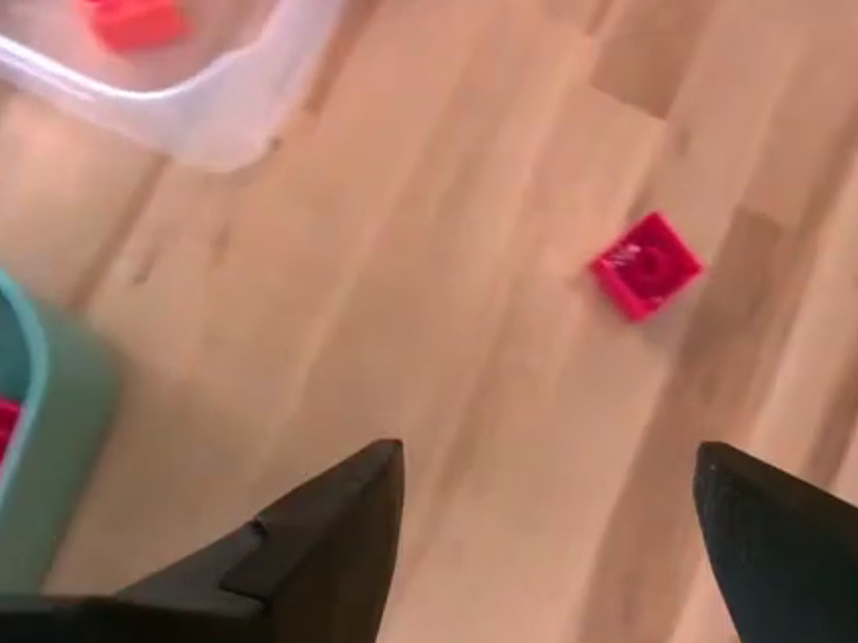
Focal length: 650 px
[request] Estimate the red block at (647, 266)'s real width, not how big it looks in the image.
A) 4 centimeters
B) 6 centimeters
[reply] A
